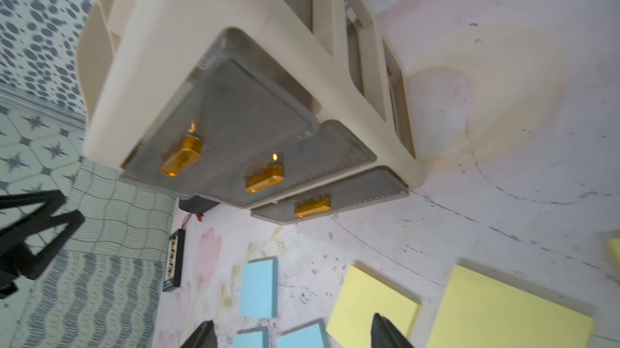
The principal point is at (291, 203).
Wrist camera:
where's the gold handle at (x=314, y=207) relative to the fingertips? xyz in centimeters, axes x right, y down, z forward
[2.5, -4.3, 16.2]
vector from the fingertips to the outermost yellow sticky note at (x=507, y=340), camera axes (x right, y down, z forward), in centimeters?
[15.8, 4.6, 7.7]
